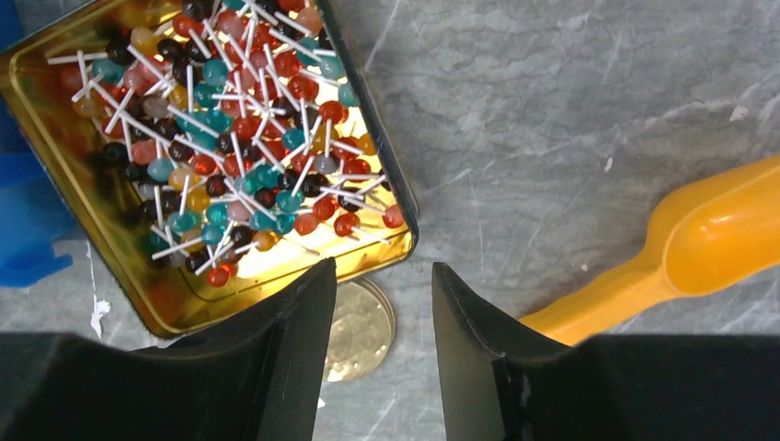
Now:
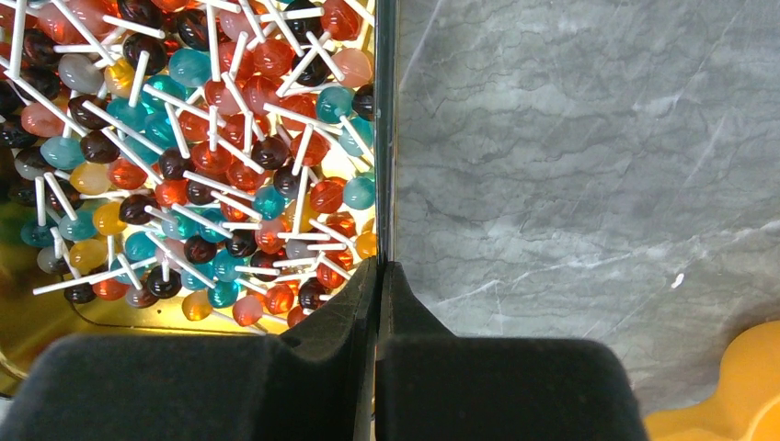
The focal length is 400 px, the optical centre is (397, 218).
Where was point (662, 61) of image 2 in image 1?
out of view
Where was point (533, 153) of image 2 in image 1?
[489, 62]
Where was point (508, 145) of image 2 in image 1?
[471, 56]
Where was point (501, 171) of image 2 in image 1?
[467, 76]
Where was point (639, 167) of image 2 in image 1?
[567, 70]
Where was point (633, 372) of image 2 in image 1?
[585, 251]
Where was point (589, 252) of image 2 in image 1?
[538, 141]
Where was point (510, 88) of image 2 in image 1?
[470, 13]
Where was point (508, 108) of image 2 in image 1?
[469, 28]
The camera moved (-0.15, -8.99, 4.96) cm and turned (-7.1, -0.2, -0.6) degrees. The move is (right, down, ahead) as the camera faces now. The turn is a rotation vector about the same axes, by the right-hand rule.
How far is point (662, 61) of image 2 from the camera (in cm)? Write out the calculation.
Same point in image 1: out of view, so can't triangulate
Estimated depth: about 14.8 cm
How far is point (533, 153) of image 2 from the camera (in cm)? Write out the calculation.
Same point in image 1: (489, 62)
Lens distortion: small
Without the rotation = (489, 62) rotated by (7.1, 0.2, 0.6) degrees = (498, 3)
Shift in y = 3 - 153 = -150 px
Pixels from centre = 3 - 218 = -215 px
Depth = (focal length * move down - pixels from centre * move ahead) / shift = (400 * (-8.99) - (-215) * 4.96) / (-150) = (-3596 - (-1066.4)) / (-150) = -2529.6 / (-150) = 16.9 cm
